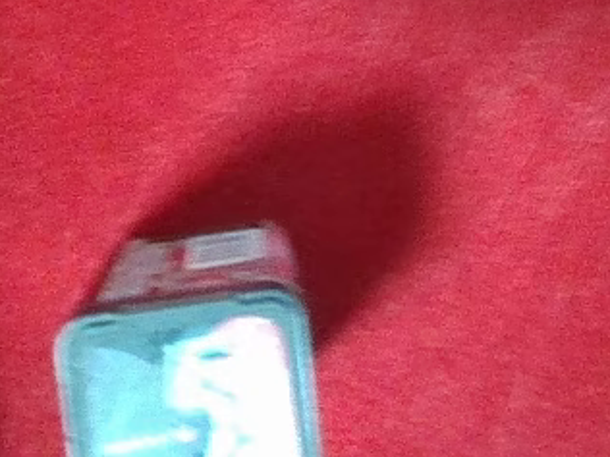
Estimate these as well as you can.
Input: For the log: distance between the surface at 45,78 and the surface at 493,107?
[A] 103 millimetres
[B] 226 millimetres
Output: A
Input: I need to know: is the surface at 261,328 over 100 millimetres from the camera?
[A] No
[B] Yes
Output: B
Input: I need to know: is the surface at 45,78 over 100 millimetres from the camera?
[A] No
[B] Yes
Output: B
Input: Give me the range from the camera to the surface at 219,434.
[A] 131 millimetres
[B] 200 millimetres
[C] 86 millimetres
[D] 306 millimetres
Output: B
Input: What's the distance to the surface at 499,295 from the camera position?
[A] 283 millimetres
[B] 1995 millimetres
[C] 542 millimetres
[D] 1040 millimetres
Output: A
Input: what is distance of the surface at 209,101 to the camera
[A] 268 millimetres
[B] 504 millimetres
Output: A
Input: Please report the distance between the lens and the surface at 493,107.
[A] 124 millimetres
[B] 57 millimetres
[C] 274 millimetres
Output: C
